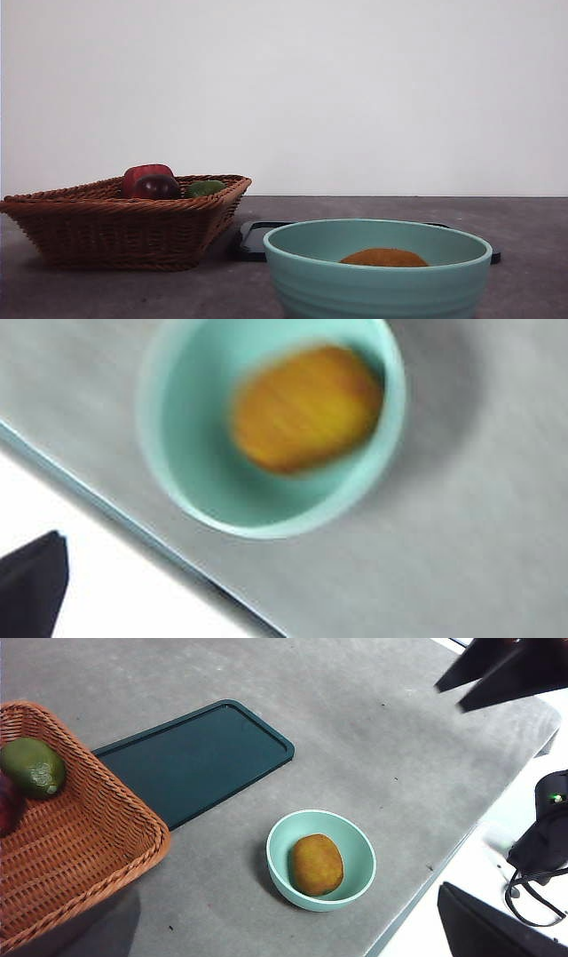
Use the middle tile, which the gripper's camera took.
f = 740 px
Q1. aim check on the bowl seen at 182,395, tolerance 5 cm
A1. No.

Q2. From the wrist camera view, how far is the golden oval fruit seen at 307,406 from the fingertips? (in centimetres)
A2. ~19 cm.

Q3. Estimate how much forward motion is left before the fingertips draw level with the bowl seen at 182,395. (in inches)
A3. ~8 in.

